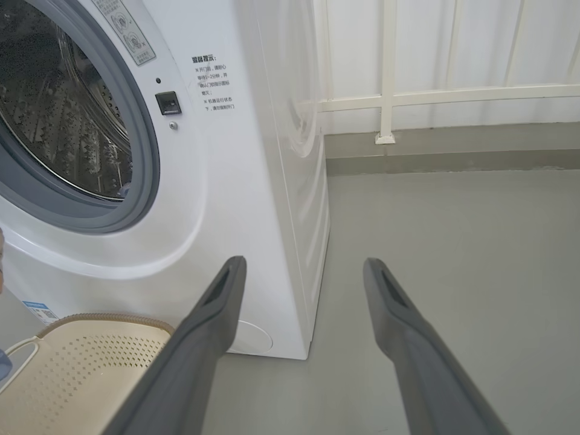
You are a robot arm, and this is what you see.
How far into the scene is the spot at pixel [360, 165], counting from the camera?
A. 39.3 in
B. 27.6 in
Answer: A. 39.3 in
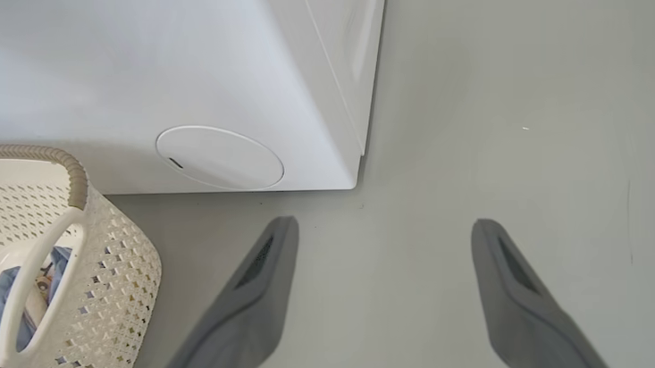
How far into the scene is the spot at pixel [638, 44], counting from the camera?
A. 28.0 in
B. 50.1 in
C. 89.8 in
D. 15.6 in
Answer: D. 15.6 in
